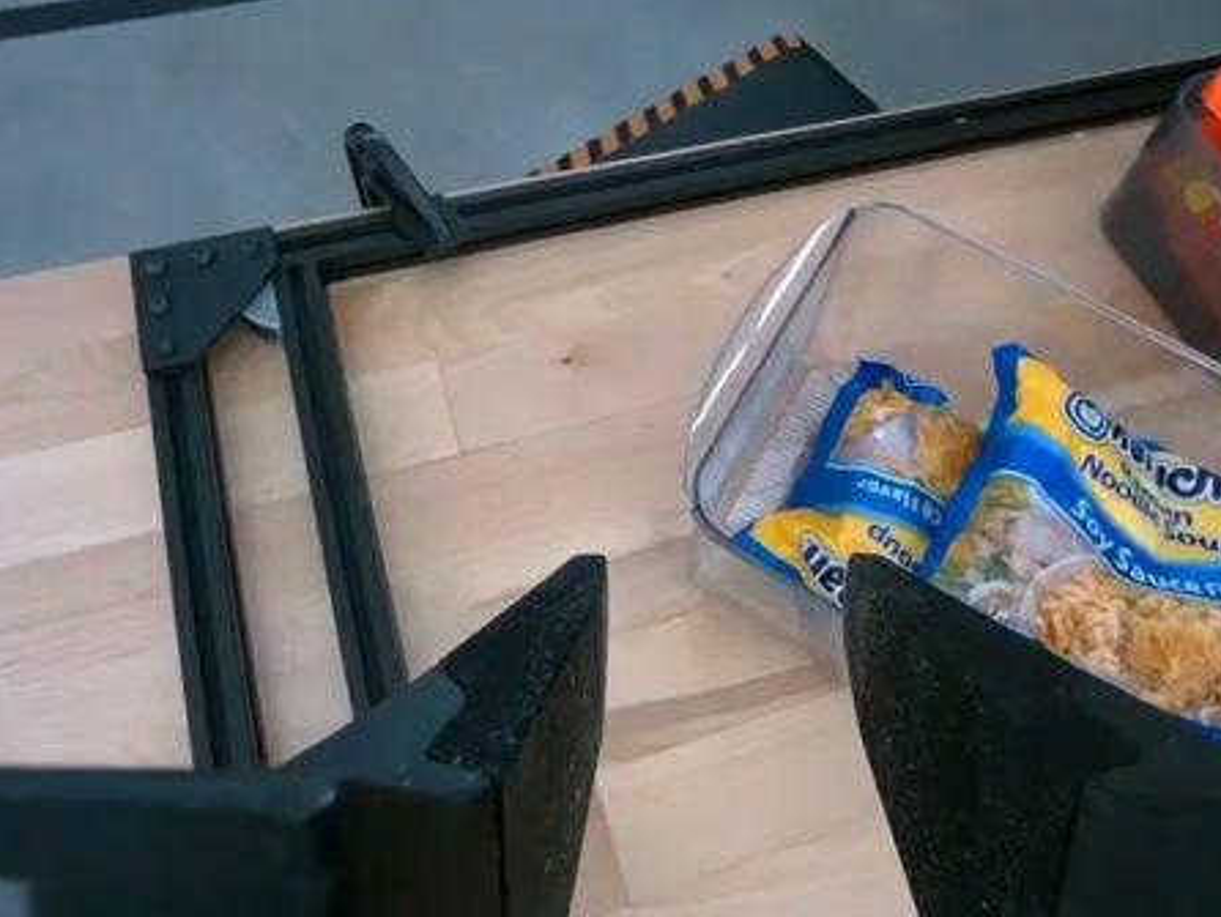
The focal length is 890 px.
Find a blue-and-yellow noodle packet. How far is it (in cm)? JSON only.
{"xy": [891, 455], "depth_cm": 34.3}
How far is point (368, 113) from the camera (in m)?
1.473
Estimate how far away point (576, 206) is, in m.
0.420
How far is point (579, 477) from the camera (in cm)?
38.1
